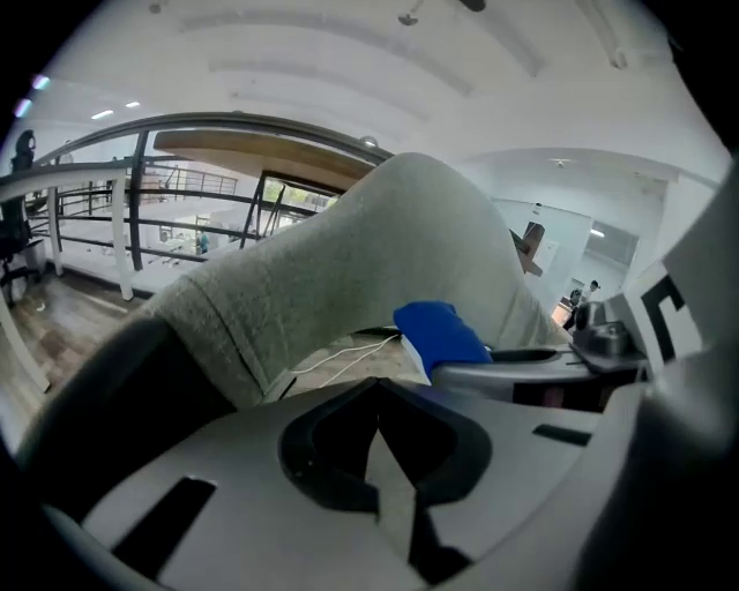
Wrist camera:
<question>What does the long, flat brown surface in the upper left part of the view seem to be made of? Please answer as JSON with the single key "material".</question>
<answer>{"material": "wood"}</answer>
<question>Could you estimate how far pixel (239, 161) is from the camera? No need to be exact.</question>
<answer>About 7 in</answer>
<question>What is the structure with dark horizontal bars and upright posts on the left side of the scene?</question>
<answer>A railing</answer>
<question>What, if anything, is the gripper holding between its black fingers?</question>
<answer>The gripper does not appear to be holding anything.</answer>
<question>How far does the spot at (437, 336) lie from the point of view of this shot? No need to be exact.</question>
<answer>About 5 in</answer>
